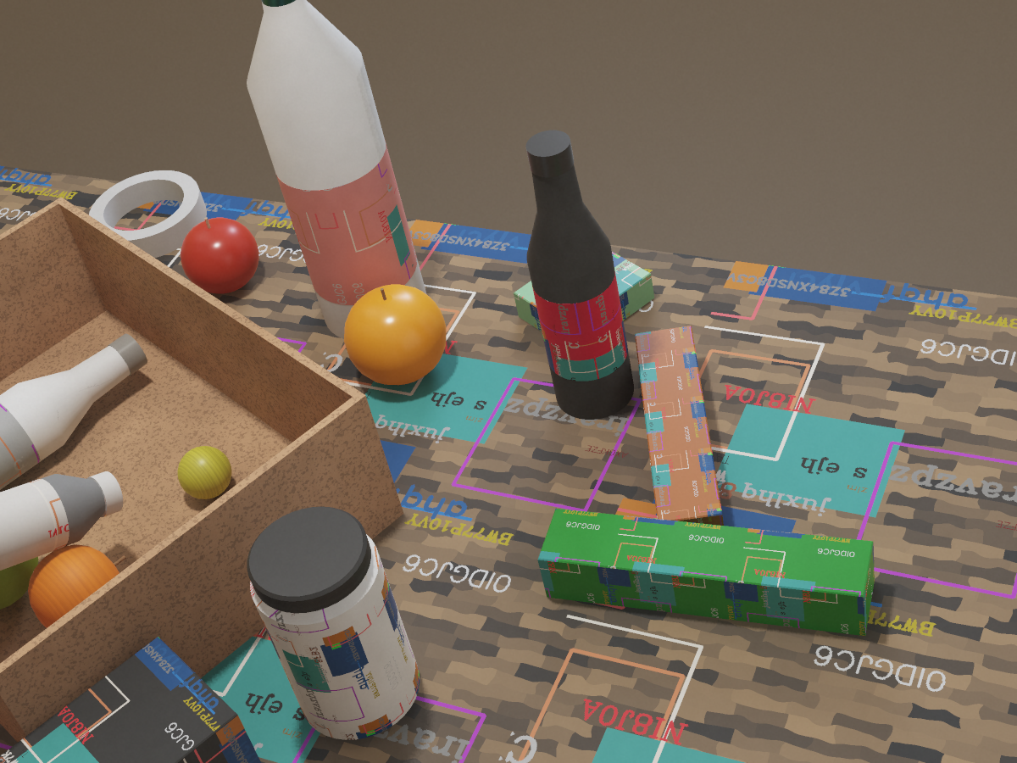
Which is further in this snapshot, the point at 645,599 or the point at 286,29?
the point at 286,29

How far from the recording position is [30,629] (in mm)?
1147

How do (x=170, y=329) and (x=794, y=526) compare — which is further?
(x=170, y=329)

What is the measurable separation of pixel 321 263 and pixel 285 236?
185 mm

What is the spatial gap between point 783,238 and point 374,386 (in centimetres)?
157.4

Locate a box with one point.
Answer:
[677, 427]

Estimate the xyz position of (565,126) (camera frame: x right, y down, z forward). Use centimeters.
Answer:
(10.9, -48.6, 307.5)

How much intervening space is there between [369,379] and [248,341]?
0.134m

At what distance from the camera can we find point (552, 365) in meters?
1.190

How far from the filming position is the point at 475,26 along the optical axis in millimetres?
3402

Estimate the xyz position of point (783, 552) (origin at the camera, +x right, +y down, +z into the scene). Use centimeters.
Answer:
(17.6, 10.9, 103.1)

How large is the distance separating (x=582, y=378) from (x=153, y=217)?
1.720ft

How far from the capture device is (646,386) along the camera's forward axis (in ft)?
3.840

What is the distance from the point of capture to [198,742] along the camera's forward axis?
0.971 m

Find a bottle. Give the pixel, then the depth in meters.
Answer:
[58, 405], 1.251 meters

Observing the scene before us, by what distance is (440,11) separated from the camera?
3.474 metres

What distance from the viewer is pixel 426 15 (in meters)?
3.471

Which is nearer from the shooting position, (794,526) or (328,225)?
(794,526)

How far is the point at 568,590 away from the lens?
1.077 meters
